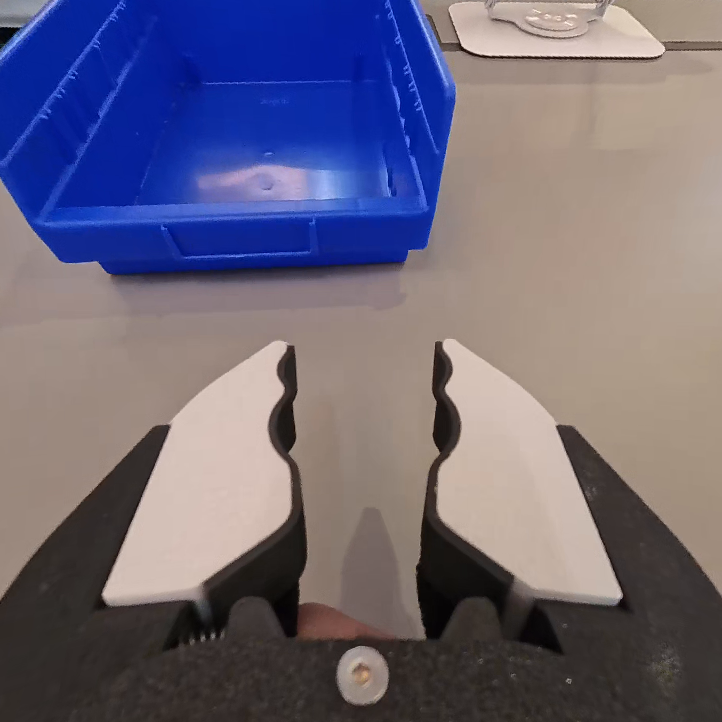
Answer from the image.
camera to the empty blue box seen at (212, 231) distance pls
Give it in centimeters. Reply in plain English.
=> The depth is 22.8 centimetres.
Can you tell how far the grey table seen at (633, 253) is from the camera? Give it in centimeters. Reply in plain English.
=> I'd estimate 28.3 centimetres.
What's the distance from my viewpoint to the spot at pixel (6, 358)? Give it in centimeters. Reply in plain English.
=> The camera is 23.4 centimetres from the spot at pixel (6, 358).
